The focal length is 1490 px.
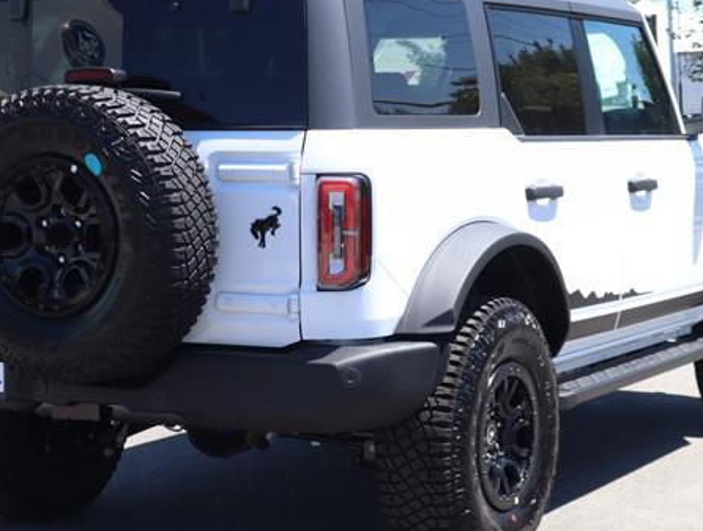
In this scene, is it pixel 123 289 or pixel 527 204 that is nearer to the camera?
pixel 123 289

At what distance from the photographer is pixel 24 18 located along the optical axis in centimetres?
540

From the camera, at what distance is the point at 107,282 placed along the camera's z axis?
4.59 meters

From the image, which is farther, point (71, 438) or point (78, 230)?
point (71, 438)

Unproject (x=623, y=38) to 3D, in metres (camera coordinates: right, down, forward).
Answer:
(1.25, -1.04, 6.84)

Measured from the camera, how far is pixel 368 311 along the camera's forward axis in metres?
4.68

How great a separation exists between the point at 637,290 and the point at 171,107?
2.48 meters

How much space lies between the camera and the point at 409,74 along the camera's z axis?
5.13 metres

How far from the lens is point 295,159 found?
4.68 meters

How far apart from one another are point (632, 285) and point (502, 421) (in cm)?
147

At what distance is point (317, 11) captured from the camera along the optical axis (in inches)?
190

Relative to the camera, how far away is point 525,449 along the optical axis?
5.31m

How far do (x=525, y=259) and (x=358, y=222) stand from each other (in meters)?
1.10

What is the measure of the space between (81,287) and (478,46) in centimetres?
180

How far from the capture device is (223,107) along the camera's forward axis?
4908 mm

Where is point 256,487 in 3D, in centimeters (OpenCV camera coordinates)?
(-42, 97, 650)

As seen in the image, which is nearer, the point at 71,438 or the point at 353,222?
the point at 353,222

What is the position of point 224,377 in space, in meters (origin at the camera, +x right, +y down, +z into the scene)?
(-0.40, 0.35, 4.69)

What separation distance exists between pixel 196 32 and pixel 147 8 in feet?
0.72

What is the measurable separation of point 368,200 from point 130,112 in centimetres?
78

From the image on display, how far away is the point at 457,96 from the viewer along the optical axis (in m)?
5.36
